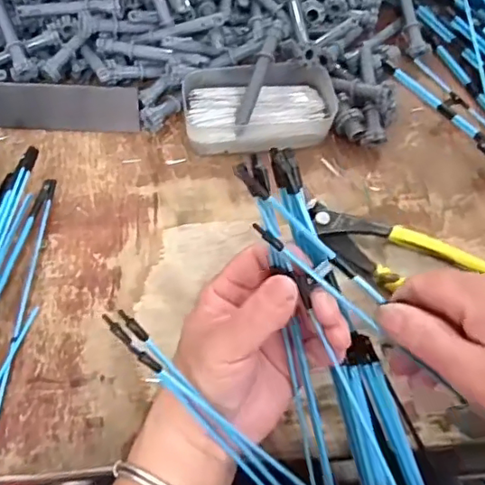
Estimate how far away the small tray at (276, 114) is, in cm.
43.4
